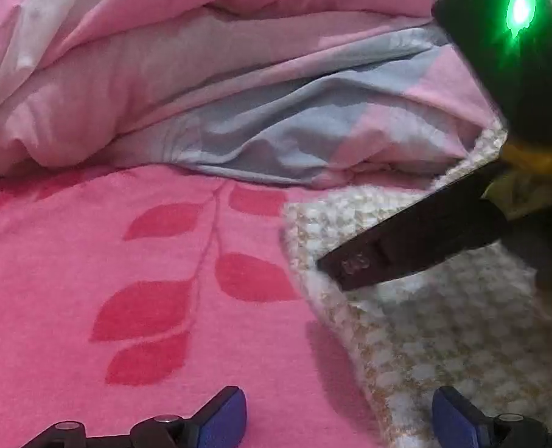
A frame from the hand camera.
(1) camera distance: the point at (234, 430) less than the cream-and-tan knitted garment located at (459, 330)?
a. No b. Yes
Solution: b. Yes
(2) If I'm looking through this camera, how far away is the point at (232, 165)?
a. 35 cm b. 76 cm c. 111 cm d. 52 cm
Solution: a. 35 cm
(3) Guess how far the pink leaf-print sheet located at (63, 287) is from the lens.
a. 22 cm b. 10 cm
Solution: a. 22 cm
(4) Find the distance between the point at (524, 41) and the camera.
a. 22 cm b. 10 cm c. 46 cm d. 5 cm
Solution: b. 10 cm
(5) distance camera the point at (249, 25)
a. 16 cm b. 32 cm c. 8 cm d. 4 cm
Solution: b. 32 cm
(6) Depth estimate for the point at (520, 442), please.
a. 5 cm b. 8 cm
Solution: b. 8 cm
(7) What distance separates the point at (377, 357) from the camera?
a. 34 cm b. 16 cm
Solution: b. 16 cm
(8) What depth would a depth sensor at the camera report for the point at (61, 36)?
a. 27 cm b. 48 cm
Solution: a. 27 cm
